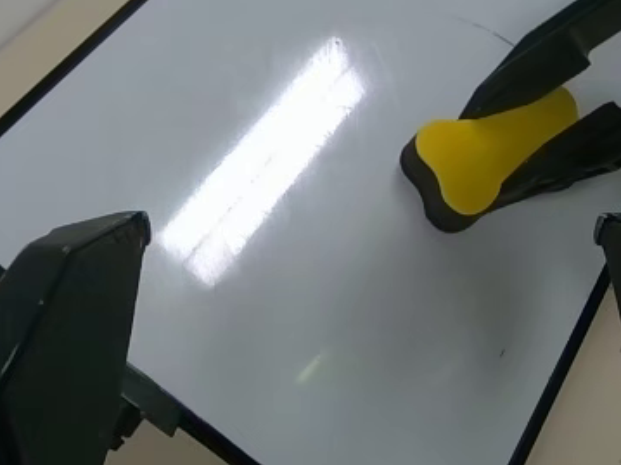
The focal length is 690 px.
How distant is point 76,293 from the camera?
0.076 meters

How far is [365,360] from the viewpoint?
0.208 metres

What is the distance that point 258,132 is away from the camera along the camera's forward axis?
8.59 inches

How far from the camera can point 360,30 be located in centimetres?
23.8

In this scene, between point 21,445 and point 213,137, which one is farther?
point 213,137

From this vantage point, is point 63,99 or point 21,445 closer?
point 21,445

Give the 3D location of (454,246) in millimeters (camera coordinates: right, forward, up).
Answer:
(47, 224, -4)

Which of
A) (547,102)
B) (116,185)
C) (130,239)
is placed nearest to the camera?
(130,239)

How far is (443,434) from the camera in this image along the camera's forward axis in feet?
0.686

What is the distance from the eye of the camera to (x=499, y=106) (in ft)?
0.754

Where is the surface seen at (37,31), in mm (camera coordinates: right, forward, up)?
(-157, 385, 116)

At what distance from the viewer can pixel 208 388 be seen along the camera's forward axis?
19.3 cm

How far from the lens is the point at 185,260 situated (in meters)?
0.200

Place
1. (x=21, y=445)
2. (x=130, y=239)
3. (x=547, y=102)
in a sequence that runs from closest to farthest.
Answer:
(x=21, y=445) → (x=130, y=239) → (x=547, y=102)

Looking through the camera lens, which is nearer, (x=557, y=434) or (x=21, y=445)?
(x=21, y=445)

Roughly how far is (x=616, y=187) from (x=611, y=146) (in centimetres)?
3.8

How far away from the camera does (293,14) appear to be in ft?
0.764

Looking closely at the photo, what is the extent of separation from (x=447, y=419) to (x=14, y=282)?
0.538 feet

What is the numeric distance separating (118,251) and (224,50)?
0.145 m

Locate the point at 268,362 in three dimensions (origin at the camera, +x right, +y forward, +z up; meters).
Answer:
(-0.012, 0.200, -0.037)

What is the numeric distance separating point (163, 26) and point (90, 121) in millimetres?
41

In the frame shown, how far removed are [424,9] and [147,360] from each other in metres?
0.156

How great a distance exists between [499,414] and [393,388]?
0.035 metres
